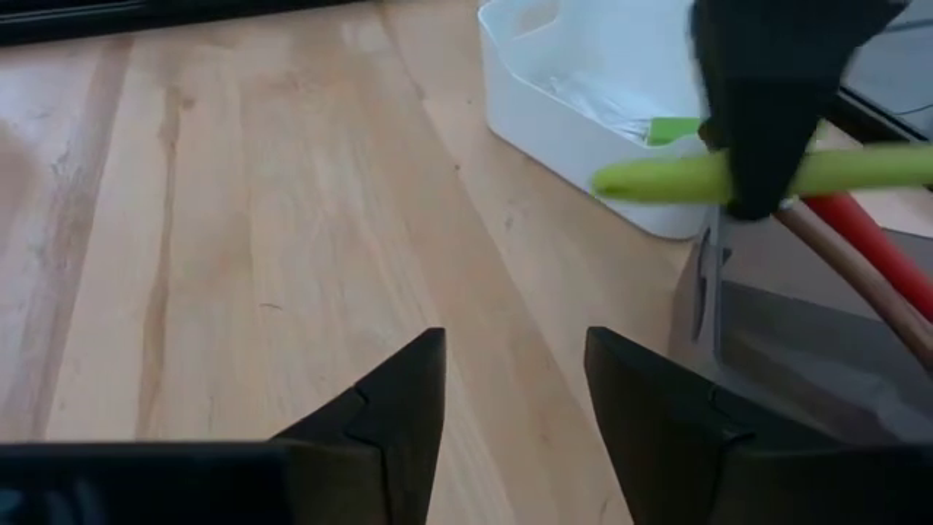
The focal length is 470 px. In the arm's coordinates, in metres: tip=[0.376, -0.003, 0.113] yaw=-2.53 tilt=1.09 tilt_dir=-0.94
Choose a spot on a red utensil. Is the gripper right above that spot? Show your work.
Red utensil: at (875, 239)
Going straight down, the gripper lands at: (503, 498)
Offset right in the image ≈ 0.154 m
Offset up in the image ≈ 0.079 m
Image right, in the arm's axes = (cos(yaw), sin(yaw)) = (cos(-2.53), sin(-2.53)) = (-0.819, -0.574)
Image up, in the arm's axes = (-sin(yaw), cos(yaw)) = (0.574, -0.819)
Move = offset right × image right + offset up × image up = 0.154 × (-0.819, -0.574) + 0.079 × (0.574, -0.819) = (-0.081, -0.153) m
New position = tip + move = (0.376, -0.003) + (-0.081, -0.153) = (0.295, -0.156) m
Length of the move = √((-0.081)² + (-0.153)²) = 0.173 m
Lined up (within 0.02 m)? 0.173 ≥ 0.02, so no
